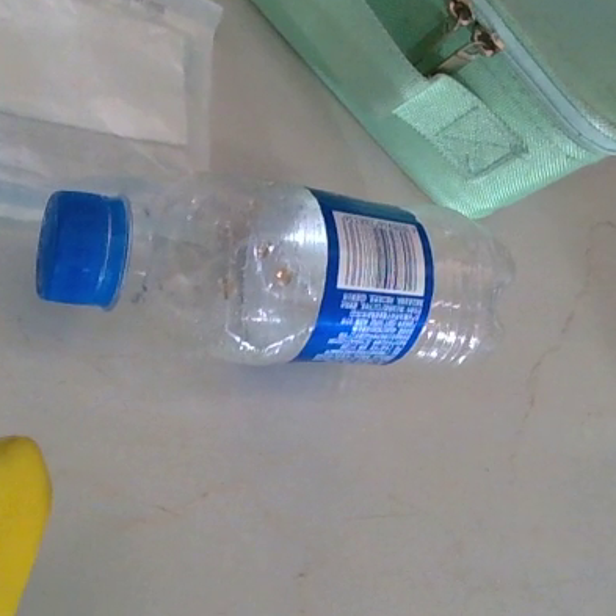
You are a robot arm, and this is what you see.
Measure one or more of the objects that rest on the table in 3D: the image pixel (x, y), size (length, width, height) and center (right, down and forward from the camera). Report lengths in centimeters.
clear plastic bottle: [256, 273], [14.8, 5.1, 5.9], [-0.7, -0.6, 20.1] cm

